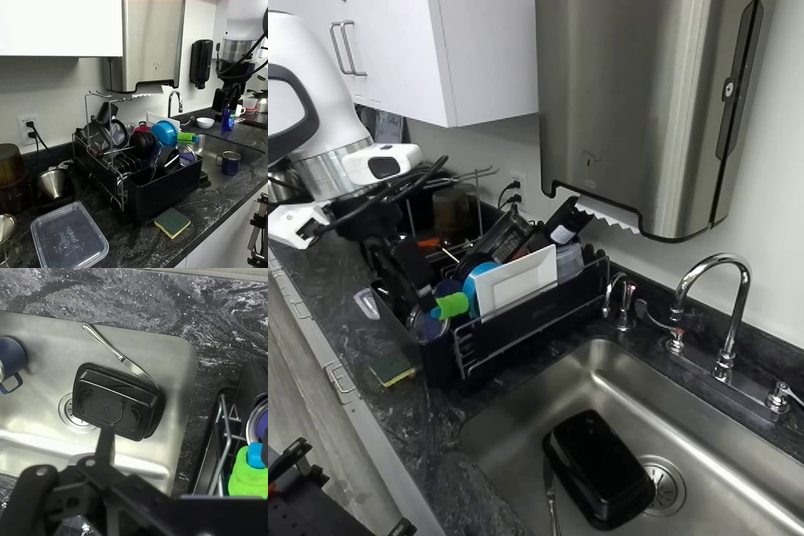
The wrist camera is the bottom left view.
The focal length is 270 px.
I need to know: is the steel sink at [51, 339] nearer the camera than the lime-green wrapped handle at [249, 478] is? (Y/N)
N.
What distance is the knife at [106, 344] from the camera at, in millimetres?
About 605mm from the camera.
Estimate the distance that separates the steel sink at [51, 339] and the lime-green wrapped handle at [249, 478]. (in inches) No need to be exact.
I'd say 21in.
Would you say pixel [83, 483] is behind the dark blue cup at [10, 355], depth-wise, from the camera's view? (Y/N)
N.
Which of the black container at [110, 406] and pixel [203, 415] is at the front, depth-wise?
Pixel [203, 415] is closer to the camera.
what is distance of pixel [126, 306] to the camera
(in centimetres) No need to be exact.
42cm, roughly.
